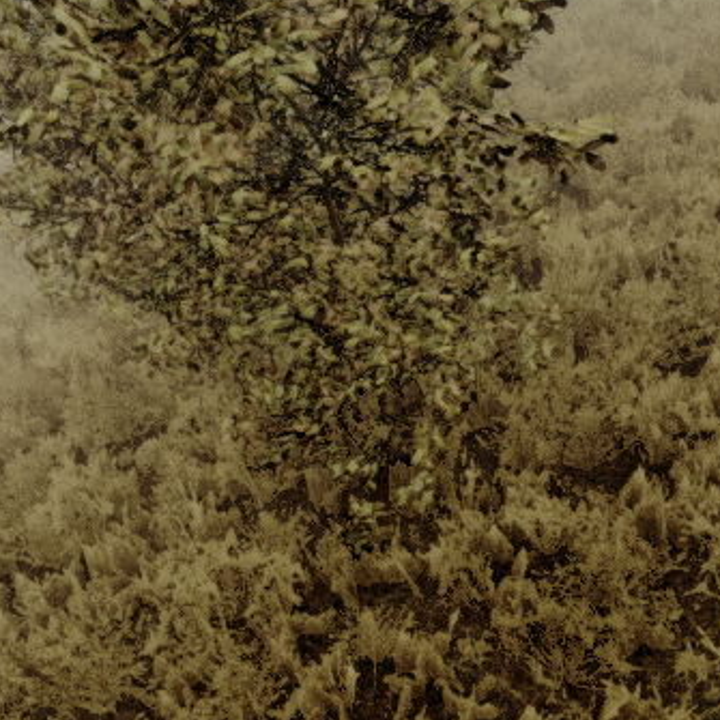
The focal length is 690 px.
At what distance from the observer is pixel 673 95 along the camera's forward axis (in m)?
7.72

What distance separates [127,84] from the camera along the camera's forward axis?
2165mm

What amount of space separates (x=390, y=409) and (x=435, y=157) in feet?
6.74

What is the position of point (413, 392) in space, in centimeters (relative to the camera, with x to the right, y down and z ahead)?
(37, 24, 534)

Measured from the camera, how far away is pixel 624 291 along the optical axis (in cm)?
494

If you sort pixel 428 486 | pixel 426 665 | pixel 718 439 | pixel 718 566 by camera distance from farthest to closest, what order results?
pixel 428 486 > pixel 718 439 > pixel 718 566 > pixel 426 665

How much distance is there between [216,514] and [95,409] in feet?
6.06

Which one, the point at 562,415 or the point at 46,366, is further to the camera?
the point at 46,366

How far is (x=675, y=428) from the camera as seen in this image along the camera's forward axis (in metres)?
4.38

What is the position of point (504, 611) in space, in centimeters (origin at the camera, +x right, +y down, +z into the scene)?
(76, 137, 394)

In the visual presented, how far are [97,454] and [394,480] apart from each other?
2.37 m

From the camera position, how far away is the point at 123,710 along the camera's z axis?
391cm

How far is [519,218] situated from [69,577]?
11.8 feet

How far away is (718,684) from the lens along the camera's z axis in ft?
11.8

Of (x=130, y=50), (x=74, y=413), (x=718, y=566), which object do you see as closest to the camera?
(x=130, y=50)

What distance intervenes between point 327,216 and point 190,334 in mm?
1242

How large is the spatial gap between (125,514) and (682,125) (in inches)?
262

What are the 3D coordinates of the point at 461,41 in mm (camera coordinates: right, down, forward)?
(269, -888, 1953)

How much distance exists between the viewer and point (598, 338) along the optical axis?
547cm

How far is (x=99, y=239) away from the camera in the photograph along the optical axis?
4.14 meters

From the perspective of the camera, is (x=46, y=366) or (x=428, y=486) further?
(x=46, y=366)

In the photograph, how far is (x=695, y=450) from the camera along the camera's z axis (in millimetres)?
4391
